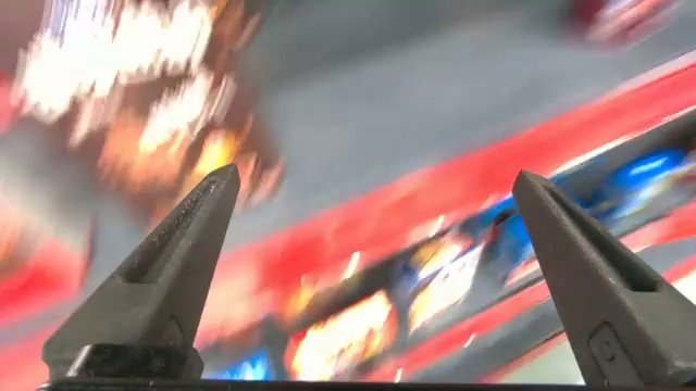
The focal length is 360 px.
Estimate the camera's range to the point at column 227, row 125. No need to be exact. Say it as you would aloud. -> One hundred eighty-nine millimetres
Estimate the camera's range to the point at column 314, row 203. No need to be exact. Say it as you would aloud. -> Two hundred twenty-two millimetres
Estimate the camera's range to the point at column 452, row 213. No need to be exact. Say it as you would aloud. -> Two hundred forty-five millimetres
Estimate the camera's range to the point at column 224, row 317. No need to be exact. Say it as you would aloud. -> Two hundred fifteen millimetres
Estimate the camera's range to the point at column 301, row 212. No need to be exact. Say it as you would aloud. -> Two hundred eighteen millimetres
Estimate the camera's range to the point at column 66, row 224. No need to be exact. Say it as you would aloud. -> Two hundred sixteen millimetres
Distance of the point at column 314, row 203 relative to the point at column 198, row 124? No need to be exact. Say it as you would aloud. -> Eighty millimetres
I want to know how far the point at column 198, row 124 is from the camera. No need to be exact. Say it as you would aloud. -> One hundred eighty-one millimetres
